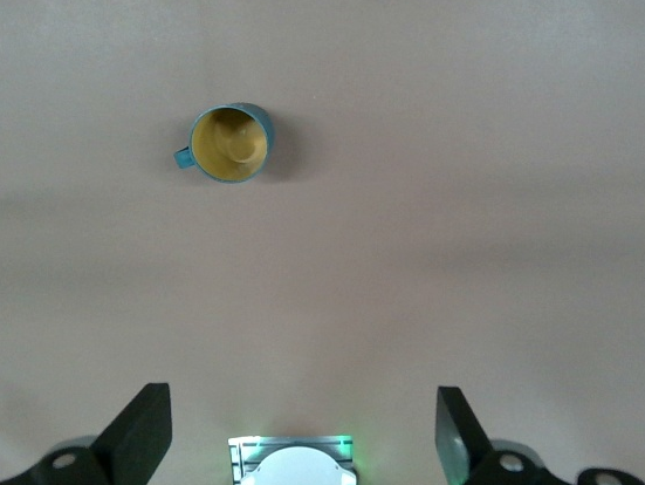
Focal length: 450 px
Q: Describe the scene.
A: A blue mug with a yellow inside sits on a plain, light greyish-beige surface, seen from above. Two black gripper fingers show at the bottom corners, with a white rounded part between them and a faint green glow nearby.
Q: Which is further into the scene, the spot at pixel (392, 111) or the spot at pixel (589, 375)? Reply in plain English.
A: The spot at pixel (589, 375) sits farther back.
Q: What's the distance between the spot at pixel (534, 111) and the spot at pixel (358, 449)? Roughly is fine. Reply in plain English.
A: Somewhere around 57cm.
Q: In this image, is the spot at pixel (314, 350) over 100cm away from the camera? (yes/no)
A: No.
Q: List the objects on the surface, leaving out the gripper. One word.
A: Mug
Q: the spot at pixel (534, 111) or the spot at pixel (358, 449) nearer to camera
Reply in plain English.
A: Looks like the spot at pixel (534, 111).
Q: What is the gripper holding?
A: Nothing
